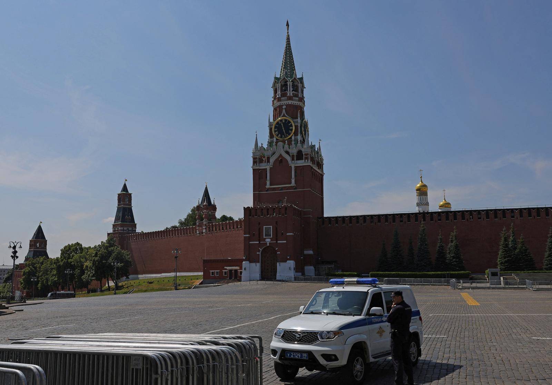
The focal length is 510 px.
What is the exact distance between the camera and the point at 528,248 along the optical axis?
167ft

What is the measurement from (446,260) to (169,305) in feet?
114

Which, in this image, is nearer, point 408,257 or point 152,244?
point 408,257

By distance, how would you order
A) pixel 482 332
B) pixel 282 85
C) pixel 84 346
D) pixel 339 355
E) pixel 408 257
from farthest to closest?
pixel 282 85
pixel 408 257
pixel 482 332
pixel 339 355
pixel 84 346

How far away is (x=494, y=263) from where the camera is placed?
51.9m

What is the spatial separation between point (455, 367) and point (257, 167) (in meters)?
54.8

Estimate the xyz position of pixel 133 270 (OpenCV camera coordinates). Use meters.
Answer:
(-21.89, 12.02, 79.06)

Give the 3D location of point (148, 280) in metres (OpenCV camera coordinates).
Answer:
(-17.16, 11.94, 69.38)

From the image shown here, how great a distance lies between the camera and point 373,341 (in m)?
8.09

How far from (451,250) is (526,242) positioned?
746 centimetres

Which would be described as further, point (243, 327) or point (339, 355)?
point (243, 327)

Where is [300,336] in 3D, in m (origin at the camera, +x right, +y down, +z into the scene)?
(0.36, 2.12, 7.56)

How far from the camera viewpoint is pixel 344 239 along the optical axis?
5816cm

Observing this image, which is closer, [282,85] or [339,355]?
[339,355]

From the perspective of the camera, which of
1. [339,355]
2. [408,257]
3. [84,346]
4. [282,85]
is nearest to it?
[84,346]

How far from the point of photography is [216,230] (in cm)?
6644

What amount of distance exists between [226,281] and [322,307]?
47126 millimetres

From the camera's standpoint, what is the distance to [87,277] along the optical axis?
64938 millimetres

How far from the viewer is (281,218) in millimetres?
54219

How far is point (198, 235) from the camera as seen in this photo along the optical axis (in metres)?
68.6

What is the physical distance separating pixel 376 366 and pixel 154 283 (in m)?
60.7

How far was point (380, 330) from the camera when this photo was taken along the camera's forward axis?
27.3 ft

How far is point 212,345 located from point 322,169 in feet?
202
